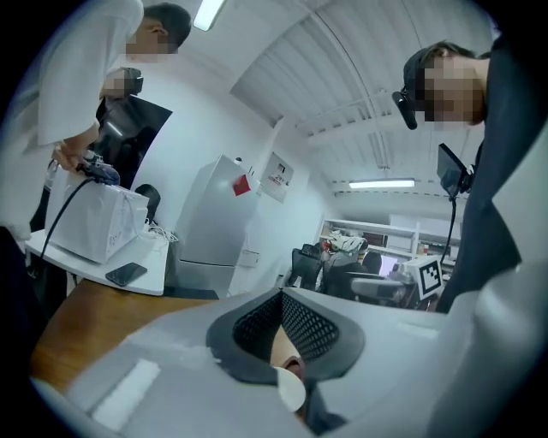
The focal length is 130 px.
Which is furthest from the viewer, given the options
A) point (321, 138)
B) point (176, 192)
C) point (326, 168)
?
point (326, 168)

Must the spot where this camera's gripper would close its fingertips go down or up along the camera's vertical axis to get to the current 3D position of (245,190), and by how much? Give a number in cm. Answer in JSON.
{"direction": "up", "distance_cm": 31.3}

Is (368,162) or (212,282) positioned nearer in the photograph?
(212,282)

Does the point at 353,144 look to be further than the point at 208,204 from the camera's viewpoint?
Yes

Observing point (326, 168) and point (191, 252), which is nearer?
point (191, 252)

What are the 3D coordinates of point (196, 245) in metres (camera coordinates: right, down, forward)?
(-0.604, 0.192, 0.882)

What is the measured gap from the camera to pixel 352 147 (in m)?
1.978

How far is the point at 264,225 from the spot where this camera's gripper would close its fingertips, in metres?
1.595

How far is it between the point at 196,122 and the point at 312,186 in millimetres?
1985

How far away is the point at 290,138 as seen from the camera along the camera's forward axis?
1.691 metres

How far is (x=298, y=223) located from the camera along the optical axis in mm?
2154

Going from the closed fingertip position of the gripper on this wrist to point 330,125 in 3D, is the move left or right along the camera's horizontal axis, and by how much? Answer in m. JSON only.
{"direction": "right", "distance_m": 0.849}

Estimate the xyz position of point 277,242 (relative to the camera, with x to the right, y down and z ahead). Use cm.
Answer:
(2.6, 32.8, 191.8)

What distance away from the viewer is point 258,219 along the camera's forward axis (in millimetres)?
1620

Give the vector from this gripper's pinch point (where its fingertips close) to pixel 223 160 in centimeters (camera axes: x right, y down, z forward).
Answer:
(-40.6, -50.9, 76.9)

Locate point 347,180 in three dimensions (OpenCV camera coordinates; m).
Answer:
(1.596, -0.898, 2.621)

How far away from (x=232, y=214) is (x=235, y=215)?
0.025 meters

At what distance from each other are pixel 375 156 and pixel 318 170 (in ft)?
3.691

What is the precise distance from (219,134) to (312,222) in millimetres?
2049

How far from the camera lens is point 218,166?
0.870 metres

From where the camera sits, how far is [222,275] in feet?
3.495

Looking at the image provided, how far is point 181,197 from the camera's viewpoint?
112.2cm

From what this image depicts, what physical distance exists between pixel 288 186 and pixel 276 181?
22.2cm

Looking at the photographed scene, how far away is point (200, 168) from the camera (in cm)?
109.6

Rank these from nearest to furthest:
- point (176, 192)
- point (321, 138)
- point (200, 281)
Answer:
point (200, 281)
point (176, 192)
point (321, 138)

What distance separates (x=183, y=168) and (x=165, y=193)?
0.310m

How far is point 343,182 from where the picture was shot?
268.7cm
